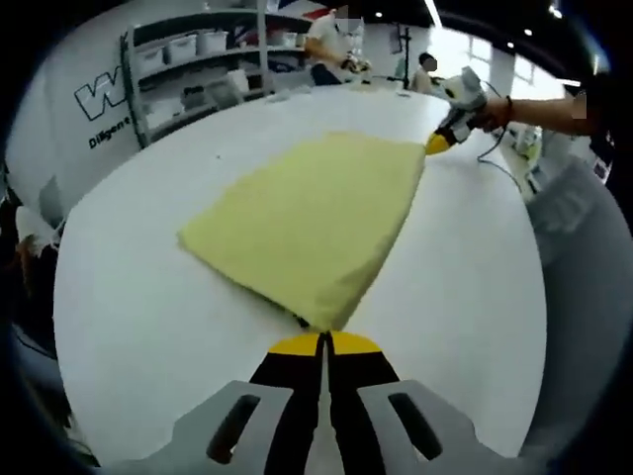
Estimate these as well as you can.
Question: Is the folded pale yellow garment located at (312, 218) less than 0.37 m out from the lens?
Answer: yes

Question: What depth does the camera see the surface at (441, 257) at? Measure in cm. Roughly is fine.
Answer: ~19 cm

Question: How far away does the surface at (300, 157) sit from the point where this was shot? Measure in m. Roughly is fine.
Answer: ~0.33 m

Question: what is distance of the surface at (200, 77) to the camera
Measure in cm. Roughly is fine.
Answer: ~171 cm

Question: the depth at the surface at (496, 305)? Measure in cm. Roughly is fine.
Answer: ~14 cm

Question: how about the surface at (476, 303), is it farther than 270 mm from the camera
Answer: no

